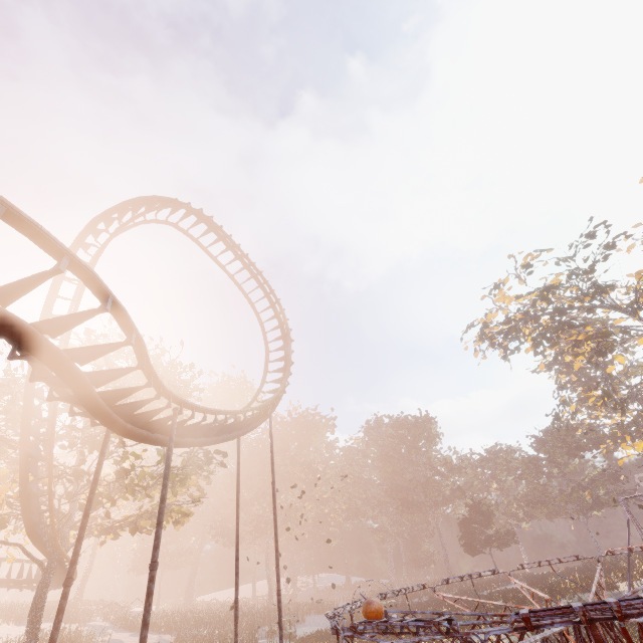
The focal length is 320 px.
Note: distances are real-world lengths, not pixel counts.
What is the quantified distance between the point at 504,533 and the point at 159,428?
45993mm

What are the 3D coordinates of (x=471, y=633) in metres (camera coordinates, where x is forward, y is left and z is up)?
(3.48, -1.63, -3.38)

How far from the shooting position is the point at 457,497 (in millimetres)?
55750

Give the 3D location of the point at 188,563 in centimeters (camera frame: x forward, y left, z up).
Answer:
(5366, 2222, -4033)

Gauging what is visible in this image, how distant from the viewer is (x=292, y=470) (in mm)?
56938

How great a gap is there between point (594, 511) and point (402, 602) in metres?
37.5

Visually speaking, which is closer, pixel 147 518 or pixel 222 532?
pixel 147 518

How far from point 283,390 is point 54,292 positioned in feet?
39.9

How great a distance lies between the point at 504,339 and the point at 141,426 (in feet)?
108

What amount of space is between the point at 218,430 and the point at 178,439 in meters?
2.89

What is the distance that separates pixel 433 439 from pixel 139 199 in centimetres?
6185

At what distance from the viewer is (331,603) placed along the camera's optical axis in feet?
153

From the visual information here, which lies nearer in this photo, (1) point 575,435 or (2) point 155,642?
(2) point 155,642

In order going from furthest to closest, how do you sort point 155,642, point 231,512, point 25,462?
point 231,512
point 155,642
point 25,462

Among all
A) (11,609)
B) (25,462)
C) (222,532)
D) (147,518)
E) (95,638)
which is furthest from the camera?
(222,532)

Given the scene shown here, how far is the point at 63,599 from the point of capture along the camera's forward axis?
7453mm

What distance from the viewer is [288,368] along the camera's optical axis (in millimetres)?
20406

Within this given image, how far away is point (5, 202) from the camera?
4.62 m

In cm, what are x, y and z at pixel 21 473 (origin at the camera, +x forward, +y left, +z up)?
(1469, 1370, -695)

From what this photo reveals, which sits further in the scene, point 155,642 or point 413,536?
point 413,536

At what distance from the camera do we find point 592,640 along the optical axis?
19.1 ft

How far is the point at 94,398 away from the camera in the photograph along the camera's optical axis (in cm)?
714

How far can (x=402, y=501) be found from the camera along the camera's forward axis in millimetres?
53156
